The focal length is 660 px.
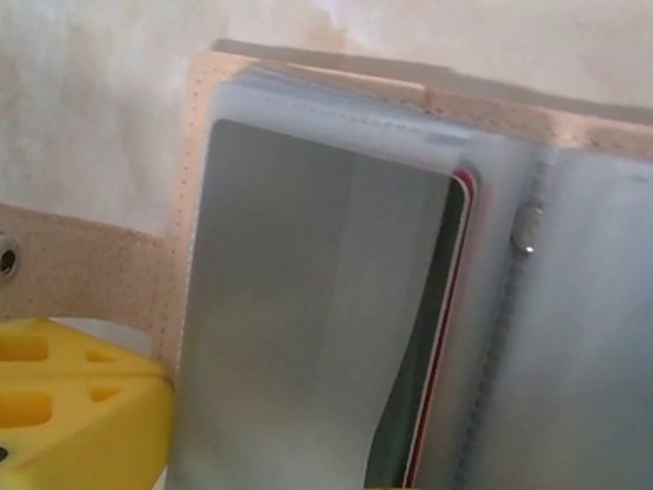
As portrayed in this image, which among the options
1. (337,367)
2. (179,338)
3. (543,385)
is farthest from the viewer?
(179,338)

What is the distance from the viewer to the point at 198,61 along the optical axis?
140 mm

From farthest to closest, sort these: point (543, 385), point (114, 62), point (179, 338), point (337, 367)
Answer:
point (114, 62) > point (179, 338) > point (337, 367) > point (543, 385)

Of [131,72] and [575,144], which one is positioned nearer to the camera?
[575,144]

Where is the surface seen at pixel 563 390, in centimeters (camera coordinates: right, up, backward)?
(2.8, -1.7, -7.6)

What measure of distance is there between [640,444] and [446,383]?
2.6cm

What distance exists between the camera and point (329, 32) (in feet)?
0.380

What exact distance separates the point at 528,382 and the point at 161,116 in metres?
0.103

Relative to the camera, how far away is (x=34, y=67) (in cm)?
18.8

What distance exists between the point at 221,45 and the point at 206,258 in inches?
1.76

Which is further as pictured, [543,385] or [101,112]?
[101,112]

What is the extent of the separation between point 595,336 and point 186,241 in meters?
0.092

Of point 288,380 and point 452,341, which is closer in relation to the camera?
point 452,341

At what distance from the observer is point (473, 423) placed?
86 mm

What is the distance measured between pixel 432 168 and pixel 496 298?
1.9 cm

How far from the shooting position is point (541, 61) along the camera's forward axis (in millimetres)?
89

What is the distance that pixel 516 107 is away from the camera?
9.2cm

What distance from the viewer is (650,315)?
0.227 ft

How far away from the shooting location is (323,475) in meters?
0.102

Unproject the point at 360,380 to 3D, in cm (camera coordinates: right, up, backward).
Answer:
(0.5, -2.0, -9.6)

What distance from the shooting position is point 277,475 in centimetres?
11.0

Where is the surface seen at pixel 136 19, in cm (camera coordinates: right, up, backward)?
(-4.3, 5.1, -15.5)

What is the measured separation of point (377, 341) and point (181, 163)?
71 millimetres
